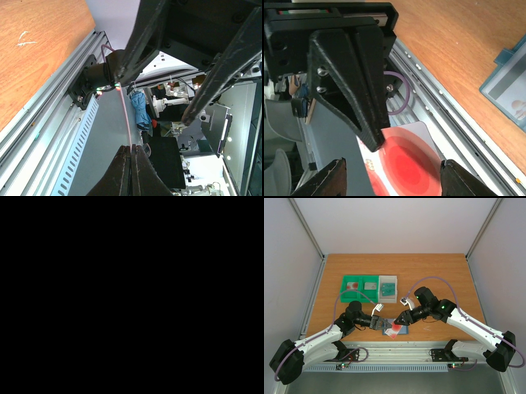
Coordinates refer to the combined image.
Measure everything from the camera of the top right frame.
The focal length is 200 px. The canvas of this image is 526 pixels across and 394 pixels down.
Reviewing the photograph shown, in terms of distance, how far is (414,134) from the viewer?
10.7cm

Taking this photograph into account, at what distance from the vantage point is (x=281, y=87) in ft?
3.855

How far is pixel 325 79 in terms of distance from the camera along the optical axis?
141 millimetres

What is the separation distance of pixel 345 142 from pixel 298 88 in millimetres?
452

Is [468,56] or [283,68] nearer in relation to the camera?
[283,68]

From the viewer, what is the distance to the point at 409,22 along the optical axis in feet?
1.293

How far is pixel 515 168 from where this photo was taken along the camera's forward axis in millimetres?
244

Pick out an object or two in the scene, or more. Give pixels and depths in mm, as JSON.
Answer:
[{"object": "card", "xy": [409, 173], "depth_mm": 114}]

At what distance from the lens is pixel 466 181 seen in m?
0.069

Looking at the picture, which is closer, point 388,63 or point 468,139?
point 468,139

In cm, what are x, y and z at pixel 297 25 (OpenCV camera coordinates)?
(-5.7, -4.2, 11.5)

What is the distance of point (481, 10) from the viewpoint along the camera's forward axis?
284 millimetres

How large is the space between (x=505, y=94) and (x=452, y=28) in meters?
0.137

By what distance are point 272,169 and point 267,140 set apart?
1976 mm

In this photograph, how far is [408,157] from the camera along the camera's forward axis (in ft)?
0.363

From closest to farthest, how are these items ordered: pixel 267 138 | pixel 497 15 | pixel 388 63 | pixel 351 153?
pixel 497 15 → pixel 388 63 → pixel 351 153 → pixel 267 138

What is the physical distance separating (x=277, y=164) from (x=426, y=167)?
1460 millimetres

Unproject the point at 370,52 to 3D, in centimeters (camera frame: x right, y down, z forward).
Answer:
(-1.6, -3.0, 13.1)
